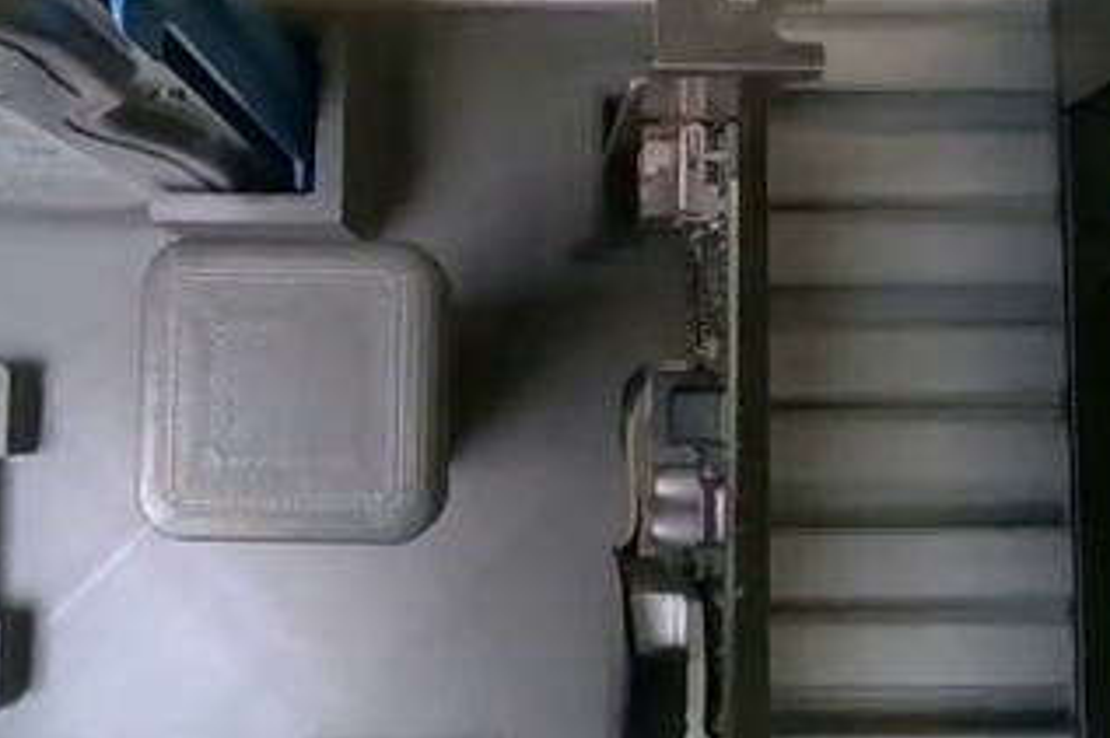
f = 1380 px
Q: To correct an aim that landed on the grey square block at pixel (292, 389) when the gpu was the target, which way in the image should it move, left or right?
A: right
Q: Of the statements the grey square block at pixel (292, 389) is nearer or the gpu is nearer, regarding closeness to the lens, which one is an error?
A: the gpu is nearer
Q: To protect a centred gripper from the grey parts tray at pixel (127, 687), on which side should a bumper pad go, right or left?
A: left
Q: First claim: the grey square block at pixel (292, 389) is closer to the camera than the gpu. Second claim: the gpu is closer to the camera than the grey square block at pixel (292, 389). Which should be rejected, the second claim or the first claim?
A: the second claim
Q: Is the claim 'the grey parts tray at pixel (127, 687) is not on the right side of the photo' correct?
A: yes
Q: If a cloth is pulled across the picture starting from the right edge, which gets covered first: the gpu or the grey square block at pixel (292, 389)?
A: the gpu
